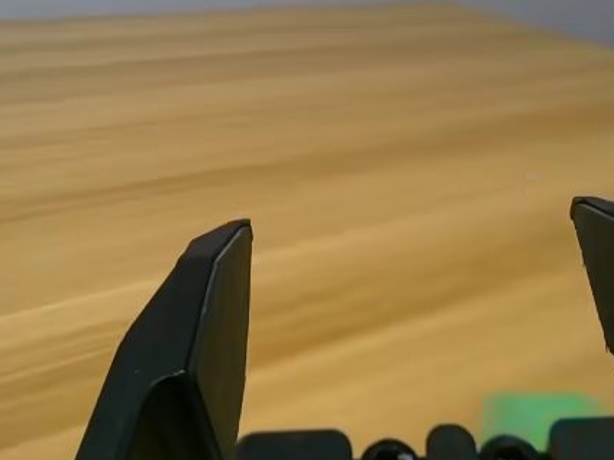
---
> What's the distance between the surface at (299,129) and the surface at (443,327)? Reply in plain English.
It's about 26.5 cm.
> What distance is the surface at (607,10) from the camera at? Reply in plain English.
I'd estimate 126.6 cm.
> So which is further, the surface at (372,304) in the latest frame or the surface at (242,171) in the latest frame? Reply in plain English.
I think the surface at (242,171) in the latest frame.
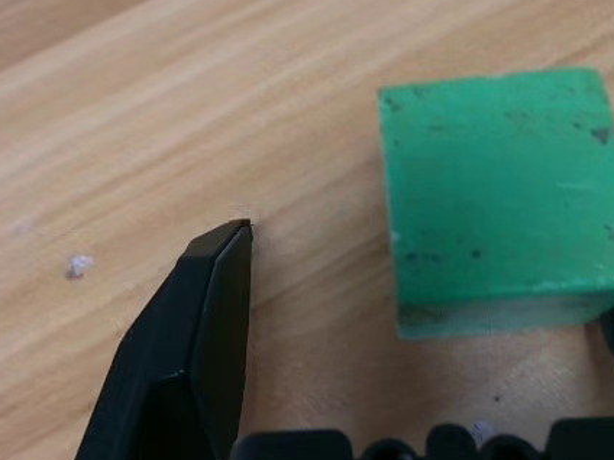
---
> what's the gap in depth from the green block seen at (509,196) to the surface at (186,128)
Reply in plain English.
Depth difference is 6.1 cm.
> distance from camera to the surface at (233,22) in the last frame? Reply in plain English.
The surface at (233,22) in the last frame sits about 16.2 cm away.
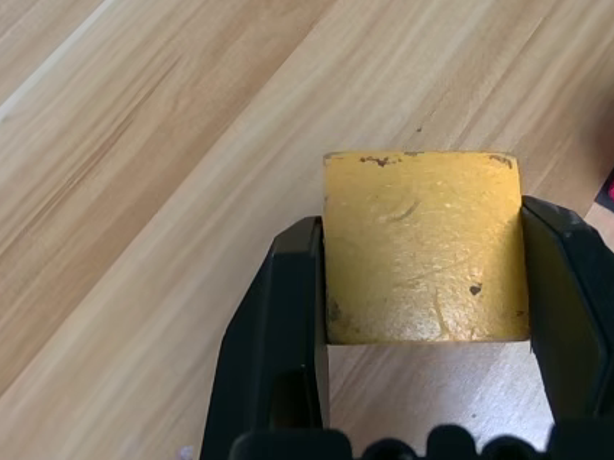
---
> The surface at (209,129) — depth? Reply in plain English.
The camera is 23.9 cm from the surface at (209,129).
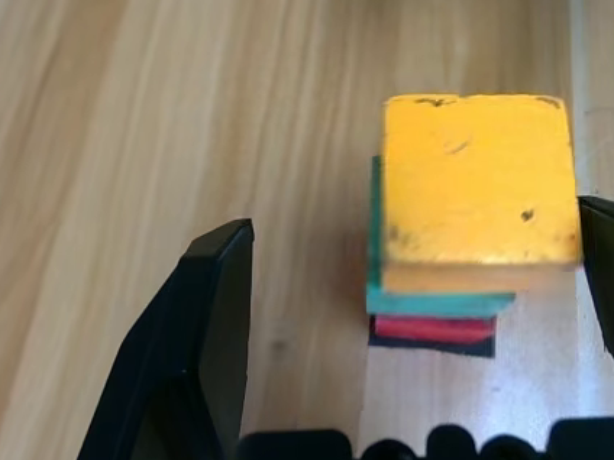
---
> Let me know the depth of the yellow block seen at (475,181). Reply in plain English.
11.8 cm.
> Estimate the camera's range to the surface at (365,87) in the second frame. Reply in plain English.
14.8 cm from the camera.
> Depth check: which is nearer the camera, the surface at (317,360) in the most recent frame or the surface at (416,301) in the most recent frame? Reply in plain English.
The surface at (416,301) in the most recent frame.
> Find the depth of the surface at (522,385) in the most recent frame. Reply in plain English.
The camera is 21.6 cm from the surface at (522,385) in the most recent frame.
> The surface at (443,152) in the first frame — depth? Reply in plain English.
Maybe 50.3 cm.
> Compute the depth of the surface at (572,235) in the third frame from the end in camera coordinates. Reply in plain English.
Depth: 8.7 cm.
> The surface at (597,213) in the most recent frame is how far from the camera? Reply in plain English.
The camera is 11.0 cm from the surface at (597,213) in the most recent frame.
